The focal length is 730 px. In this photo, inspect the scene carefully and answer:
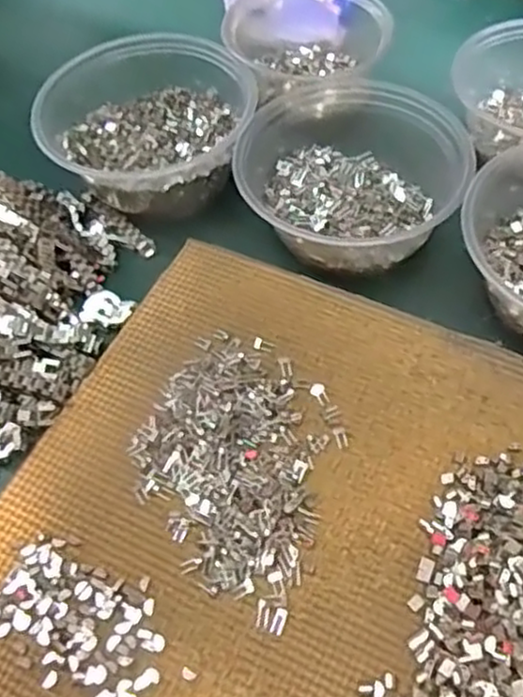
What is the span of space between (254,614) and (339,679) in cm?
4.5

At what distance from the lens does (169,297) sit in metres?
0.432

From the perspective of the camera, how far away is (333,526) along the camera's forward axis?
347 mm

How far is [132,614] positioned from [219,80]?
1.126 feet

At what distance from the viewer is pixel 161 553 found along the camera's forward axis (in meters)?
0.347

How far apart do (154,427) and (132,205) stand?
0.502 ft

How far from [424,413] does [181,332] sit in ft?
0.473

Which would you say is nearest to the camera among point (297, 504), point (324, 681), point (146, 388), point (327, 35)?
point (324, 681)

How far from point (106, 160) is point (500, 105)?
27.0cm

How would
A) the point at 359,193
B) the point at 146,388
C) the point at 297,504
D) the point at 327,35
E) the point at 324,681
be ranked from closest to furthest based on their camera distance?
the point at 324,681, the point at 297,504, the point at 146,388, the point at 359,193, the point at 327,35

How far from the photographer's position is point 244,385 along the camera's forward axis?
0.387 meters

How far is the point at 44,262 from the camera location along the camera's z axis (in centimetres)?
42.7

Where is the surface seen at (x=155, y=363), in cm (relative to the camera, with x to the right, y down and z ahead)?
(-5.8, 0.7, 40.9)

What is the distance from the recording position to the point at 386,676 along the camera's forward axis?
1.003 ft

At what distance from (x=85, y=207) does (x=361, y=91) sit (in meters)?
0.204

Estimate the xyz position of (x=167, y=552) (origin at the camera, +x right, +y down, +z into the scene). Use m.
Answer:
(-0.043, 0.094, 0.347)

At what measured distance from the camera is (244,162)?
41.7 cm

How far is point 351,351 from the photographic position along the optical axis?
0.401 metres

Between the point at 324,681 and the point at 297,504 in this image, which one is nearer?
the point at 324,681

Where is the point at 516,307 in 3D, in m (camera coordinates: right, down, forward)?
(0.137, -0.022, 0.379)

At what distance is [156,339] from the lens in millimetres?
417

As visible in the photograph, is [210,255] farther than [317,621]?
Yes

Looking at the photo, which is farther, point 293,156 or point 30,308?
point 293,156
